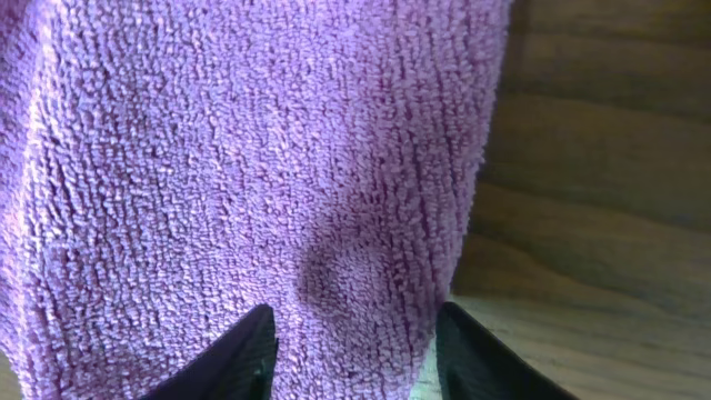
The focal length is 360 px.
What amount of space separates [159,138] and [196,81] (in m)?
0.02

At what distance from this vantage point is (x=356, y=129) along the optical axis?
0.10 m

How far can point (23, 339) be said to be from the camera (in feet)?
0.49

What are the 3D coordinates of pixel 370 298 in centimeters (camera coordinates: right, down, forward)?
(0.6, 3.1, 11.1)

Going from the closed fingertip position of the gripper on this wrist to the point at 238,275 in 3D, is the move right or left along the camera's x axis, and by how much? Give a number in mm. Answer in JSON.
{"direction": "left", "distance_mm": 38}

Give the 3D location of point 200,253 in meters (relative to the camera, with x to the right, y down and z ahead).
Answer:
(-0.053, 0.019, 0.125)

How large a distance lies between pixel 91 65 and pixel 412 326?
0.13 meters

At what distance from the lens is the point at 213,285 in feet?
0.41

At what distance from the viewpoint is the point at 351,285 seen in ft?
0.37

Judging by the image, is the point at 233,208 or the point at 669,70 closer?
the point at 669,70

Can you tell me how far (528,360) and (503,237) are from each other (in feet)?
0.12

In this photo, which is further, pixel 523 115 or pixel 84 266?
pixel 84 266

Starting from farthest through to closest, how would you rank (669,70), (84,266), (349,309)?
(84,266), (349,309), (669,70)

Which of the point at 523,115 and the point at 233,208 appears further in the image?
the point at 233,208

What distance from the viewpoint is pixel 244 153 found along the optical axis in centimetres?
11.4

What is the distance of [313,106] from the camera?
0.342 feet

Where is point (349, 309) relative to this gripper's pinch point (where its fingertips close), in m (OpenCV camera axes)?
(-0.001, 0.000, 0.019)

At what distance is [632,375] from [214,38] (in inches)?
5.98

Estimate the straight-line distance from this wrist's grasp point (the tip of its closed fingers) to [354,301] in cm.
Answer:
1.8

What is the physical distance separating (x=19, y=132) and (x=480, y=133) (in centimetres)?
15.9

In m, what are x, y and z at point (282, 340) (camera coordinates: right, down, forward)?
(-0.023, 0.048, 0.121)

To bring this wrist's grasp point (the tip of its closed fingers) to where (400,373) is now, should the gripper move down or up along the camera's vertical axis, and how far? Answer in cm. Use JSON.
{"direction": "down", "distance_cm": 2.1}

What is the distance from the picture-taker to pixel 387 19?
3.65 inches

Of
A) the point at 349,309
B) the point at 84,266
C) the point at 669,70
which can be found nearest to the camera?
the point at 669,70

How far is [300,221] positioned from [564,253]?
7.5 centimetres

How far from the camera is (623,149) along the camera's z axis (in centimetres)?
8.7

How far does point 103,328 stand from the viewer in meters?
0.14
